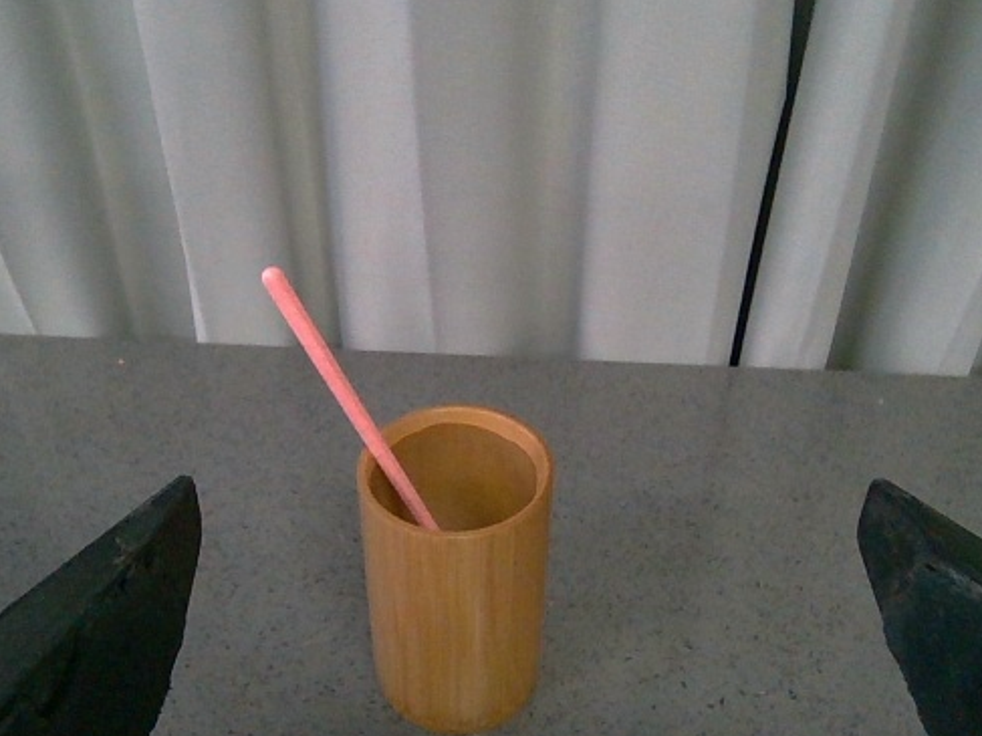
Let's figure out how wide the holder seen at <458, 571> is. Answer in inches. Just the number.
2.9
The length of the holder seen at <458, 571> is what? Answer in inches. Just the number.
5.8
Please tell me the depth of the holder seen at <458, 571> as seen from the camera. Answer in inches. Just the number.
11.9
